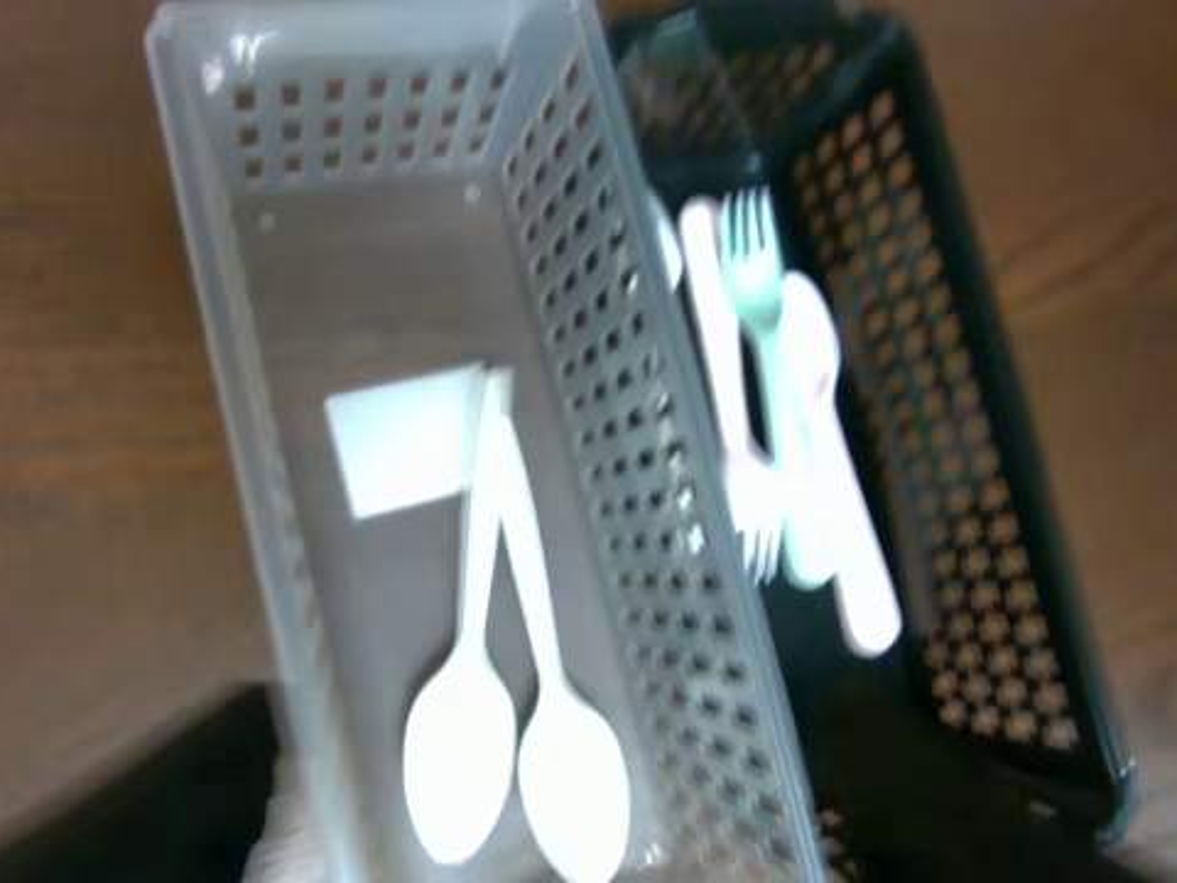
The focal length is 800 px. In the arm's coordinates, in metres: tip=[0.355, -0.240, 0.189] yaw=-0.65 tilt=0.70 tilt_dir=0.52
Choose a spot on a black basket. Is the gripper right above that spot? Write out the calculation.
Black basket: at (776, 89)
Where the gripper would land: (365, 630)
Error right in the image ≈ 0.137 m
Error up in the image ≈ 0.203 m
Image right, in the arm's axes = (cos(yaw), sin(yaw)) = (cos(-0.65), sin(-0.65)) = (0.796, -0.605)
Image up, in the arm's axes = (-sin(yaw), cos(yaw)) = (0.605, 0.796)
Move = error right × image right + error up × image up = 0.137 × (0.796, -0.605) + 0.203 × (0.605, 0.796) = (0.232, 0.079) m
Target = tip + move = (0.355, -0.240) + (0.232, 0.079) = (0.587, -0.161) m
Length of the move = √(0.232² + 0.079²) = 0.245 m
Lined up (within 0.02 m)? 0.245 ≥ 0.02, so no
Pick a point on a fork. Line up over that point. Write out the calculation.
Fork: at (749, 231)
Where the gripper would land: (365, 630)
Error right in the image ≈ 0.141 m
Error up in the image ≈ 0.159 m
Image right, in the arm's axes = (cos(yaw), sin(yaw)) = (cos(-0.65), sin(-0.65)) = (0.796, -0.605)
Image up, in the arm's axes = (-sin(yaw), cos(yaw)) = (0.605, 0.796)
Move = error right × image right + error up × image up = 0.141 × (0.796, -0.605) + 0.159 × (0.605, 0.796) = (0.208, 0.041) m
Target = tip + move = (0.355, -0.240) + (0.208, 0.041) = (0.563, -0.199) m
Length of the move = √(0.208² + 0.041²) = 0.212 m
Lined up before the move (within 0.02 m)? 0.212 ≥ 0.02, so no
